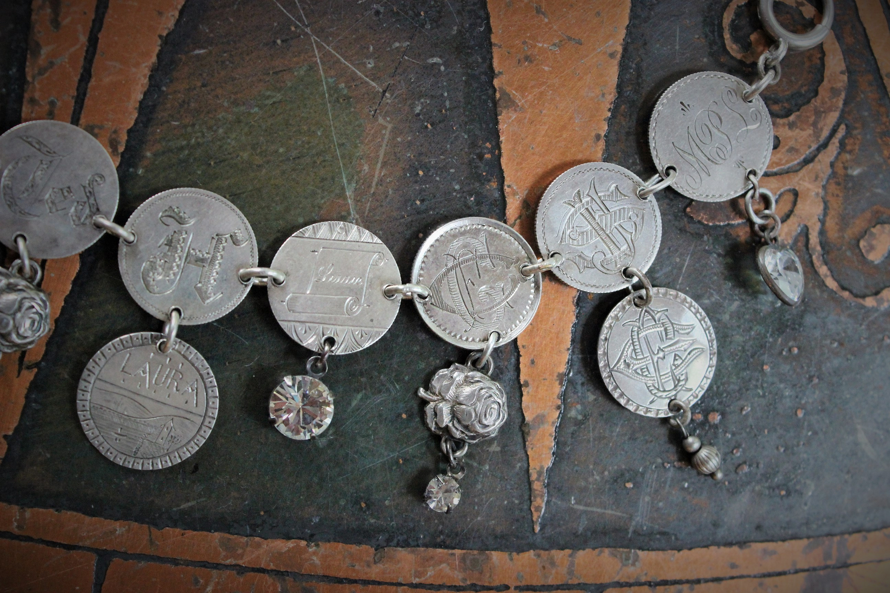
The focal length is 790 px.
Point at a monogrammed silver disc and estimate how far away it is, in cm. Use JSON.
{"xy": [147, 401], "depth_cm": 10.4}
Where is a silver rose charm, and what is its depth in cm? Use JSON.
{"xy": [465, 404], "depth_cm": 10.6}
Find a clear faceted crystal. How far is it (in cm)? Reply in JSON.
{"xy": [301, 407], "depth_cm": 10.5}
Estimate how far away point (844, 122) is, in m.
0.125
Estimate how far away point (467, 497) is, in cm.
11.1
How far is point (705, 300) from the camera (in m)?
0.120
